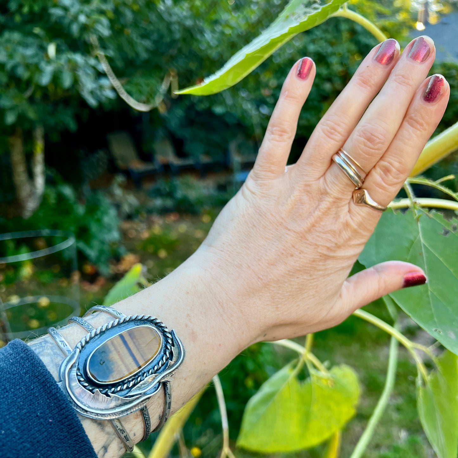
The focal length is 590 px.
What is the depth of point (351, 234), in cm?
31.5
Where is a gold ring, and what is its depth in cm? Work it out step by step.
Location: (350, 167)
Opposite edges: (337, 152), (363, 183)
Size in the image = √((363 − 337)² + (183 − 152)²) = 40 px
Actual size ≈ 2.1 cm
Depth = focal length × actual size / size in the image = 590 × 2.1 / 40 = 31.0 cm
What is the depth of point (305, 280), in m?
0.319
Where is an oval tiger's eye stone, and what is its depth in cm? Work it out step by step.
Location: (124, 354)
Opposite edges: (90, 373), (158, 334)
Size in the image = √((158 − 90)² + (373 − 334)²) = 78 px
Actual size ≈ 3.7 cm
Depth = focal length × actual size / size in the image = 590 × 3.7 / 78 = 28.0 cm
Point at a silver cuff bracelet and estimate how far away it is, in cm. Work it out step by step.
Location: (119, 367)
Opposite edges: (63, 390), (180, 342)
Size in the image = √((180 − 63)² + (390 − 342)²) = 126 px
Actual size ≈ 5.9 cm
Depth = focal length × actual size / size in the image = 590 × 5.9 / 126 = 27.6 cm
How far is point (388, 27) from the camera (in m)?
0.398
